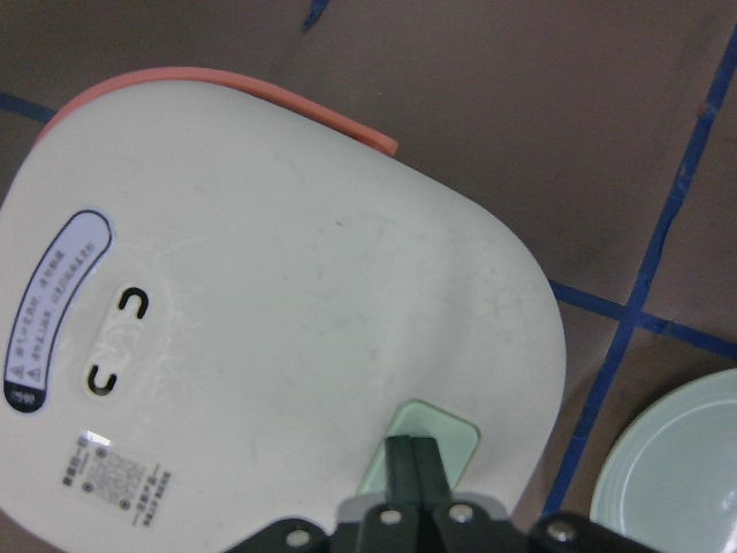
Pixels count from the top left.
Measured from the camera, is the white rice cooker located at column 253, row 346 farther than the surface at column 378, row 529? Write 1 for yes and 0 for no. 1
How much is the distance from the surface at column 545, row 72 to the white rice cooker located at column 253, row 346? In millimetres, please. Straight line: 260 millimetres.
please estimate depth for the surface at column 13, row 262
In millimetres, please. Approximately 154 millimetres.
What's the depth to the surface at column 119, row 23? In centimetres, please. About 32.5 centimetres.
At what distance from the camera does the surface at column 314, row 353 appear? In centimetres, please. It's 15.2 centimetres away.
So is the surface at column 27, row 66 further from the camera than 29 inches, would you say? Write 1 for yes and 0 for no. 0
